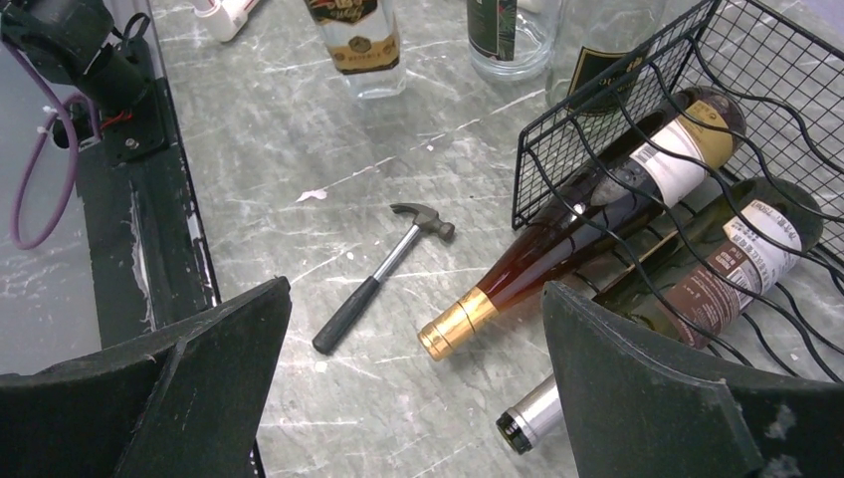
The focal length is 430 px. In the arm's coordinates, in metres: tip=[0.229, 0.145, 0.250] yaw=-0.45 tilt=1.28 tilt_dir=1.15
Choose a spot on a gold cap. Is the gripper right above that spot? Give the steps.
Gold cap: pixel (464, 318)
Where the gripper would land: (457, 371)
Error right in the image ≈ 0.010 m
Error up in the image ≈ 0.034 m
Image right, in the arm's axes = (cos(yaw), sin(yaw)) = (cos(-0.45), sin(-0.45)) = (0.900, -0.435)
Image up, in the arm's axes = (-sin(yaw), cos(yaw)) = (0.435, 0.900)
Move = error right * image right + error up * image up = 0.010 * (0.900, -0.435) + 0.034 * (0.435, 0.900) = (0.024, 0.026) m
New position = tip + move = (0.229, 0.145) + (0.024, 0.026) = (0.253, 0.171) m
Distance to move = sqrt(0.024^2 + 0.026^2) = 0.035 m
Lined up (within 0.02 m)? 0.035 >= 0.02, so no
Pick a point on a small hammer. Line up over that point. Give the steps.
Small hammer: pixel (426, 221)
Where the gripper would land: (457, 371)
Error right in the image ≈ -0.025 m
Error up in the image ≈ 0.136 m
Image right, in the arm's axes = (cos(yaw), sin(yaw)) = (cos(-0.45), sin(-0.45)) = (0.900, -0.435)
Image up, in the arm's axes = (-sin(yaw), cos(yaw)) = (0.435, 0.900)
Move = error right * image right + error up * image up = -0.025 * (0.900, -0.435) + 0.136 * (0.435, 0.900) = (0.037, 0.133) m
New position = tip + move = (0.229, 0.145) + (0.037, 0.133) = (0.266, 0.278) m
Distance to move = sqrt(0.037^2 + 0.133^2) = 0.138 m
Already lined up (within 0.02 m)? 0.138 >= 0.02, so no
